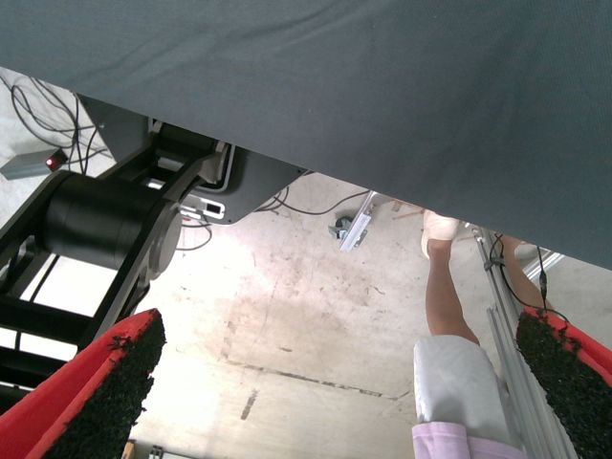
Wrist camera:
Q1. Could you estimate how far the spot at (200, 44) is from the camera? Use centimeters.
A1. 19.7

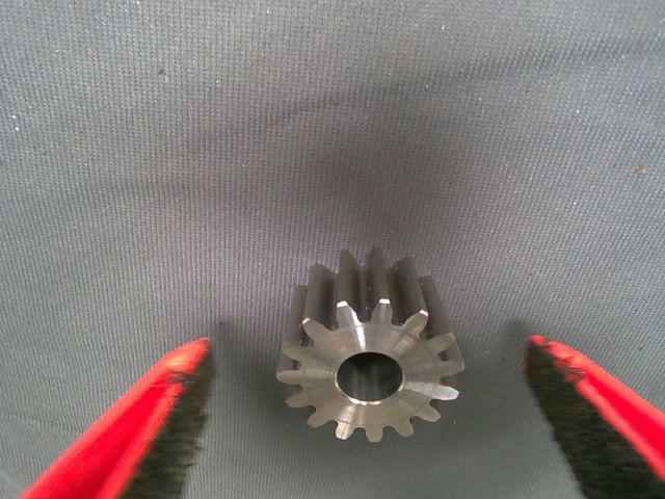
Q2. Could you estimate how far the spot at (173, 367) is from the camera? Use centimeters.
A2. 7.9

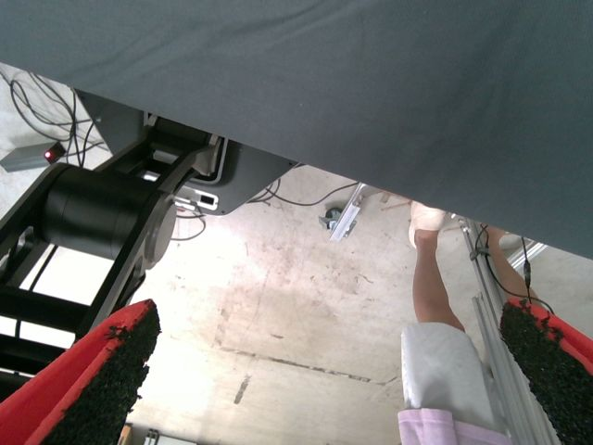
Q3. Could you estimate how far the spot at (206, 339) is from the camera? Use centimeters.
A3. 243.3

